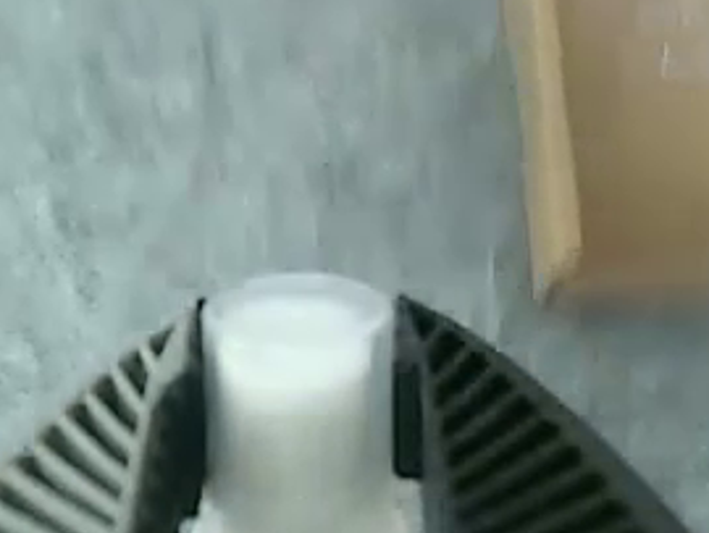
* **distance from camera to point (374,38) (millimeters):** 306
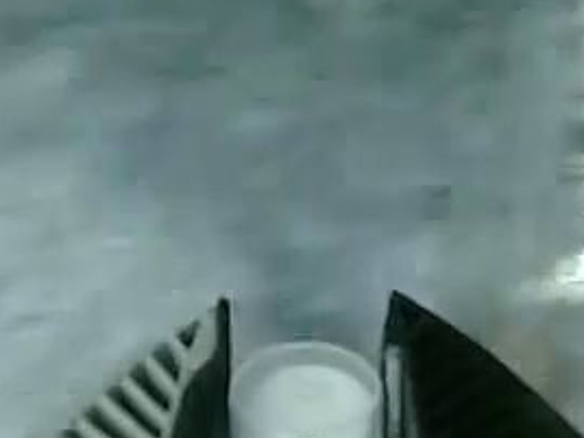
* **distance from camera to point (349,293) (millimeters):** 142
